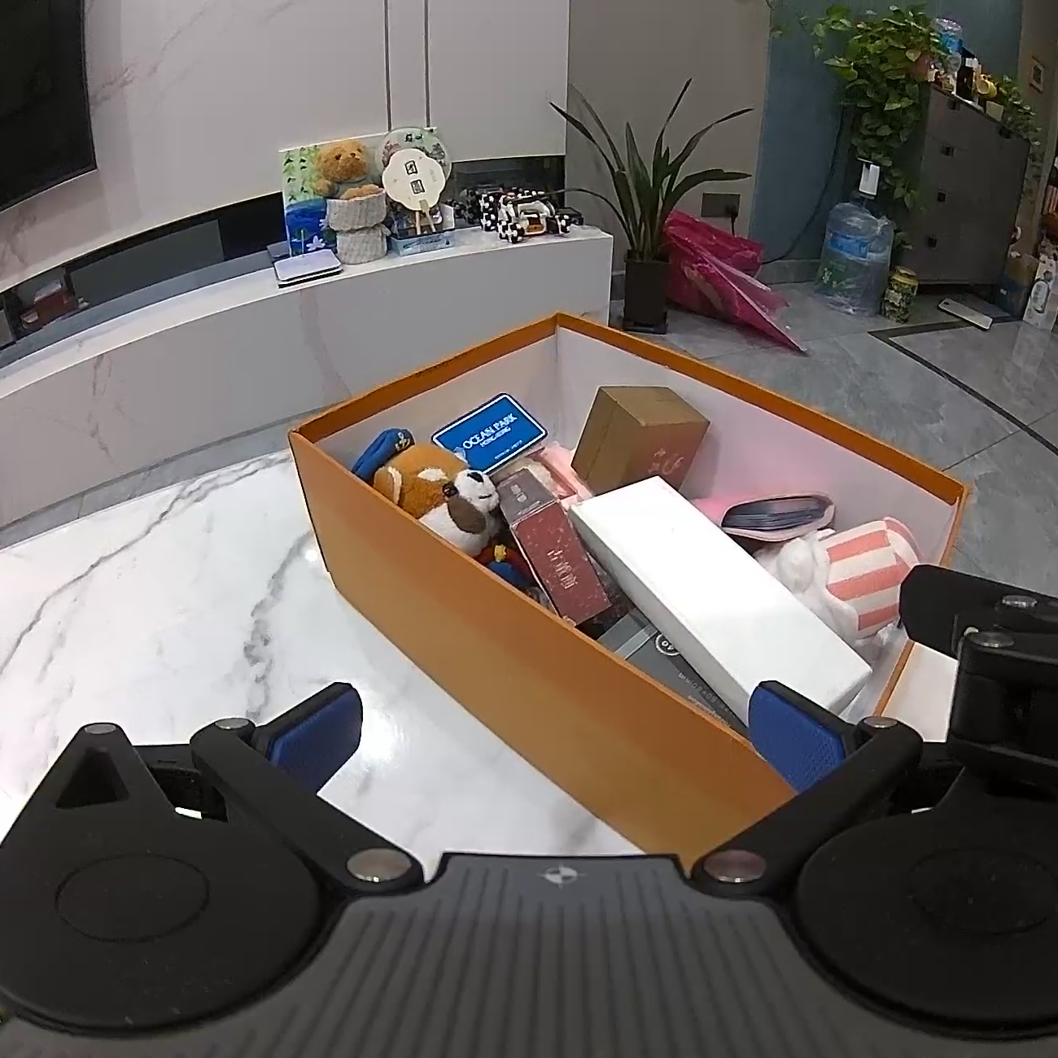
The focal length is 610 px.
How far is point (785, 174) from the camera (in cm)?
181.2
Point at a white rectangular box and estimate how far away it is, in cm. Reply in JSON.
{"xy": [729, 615], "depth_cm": 25.7}
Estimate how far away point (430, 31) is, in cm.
105.9
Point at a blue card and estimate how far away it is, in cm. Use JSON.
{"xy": [495, 431], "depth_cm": 34.0}
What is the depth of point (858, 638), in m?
0.275
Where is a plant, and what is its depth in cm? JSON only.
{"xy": [648, 196], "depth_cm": 143.1}
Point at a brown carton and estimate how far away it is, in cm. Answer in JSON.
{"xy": [639, 431], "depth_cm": 32.9}
